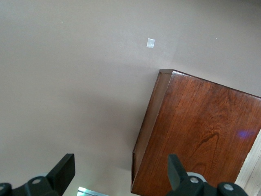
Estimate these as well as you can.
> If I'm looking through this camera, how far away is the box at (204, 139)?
394 millimeters.
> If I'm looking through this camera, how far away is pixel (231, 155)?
401 millimeters.
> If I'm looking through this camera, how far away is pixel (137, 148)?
537 millimeters.
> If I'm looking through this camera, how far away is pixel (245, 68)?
566 millimeters.
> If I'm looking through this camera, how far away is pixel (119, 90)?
585 millimeters.
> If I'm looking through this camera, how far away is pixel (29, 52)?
562 millimeters.
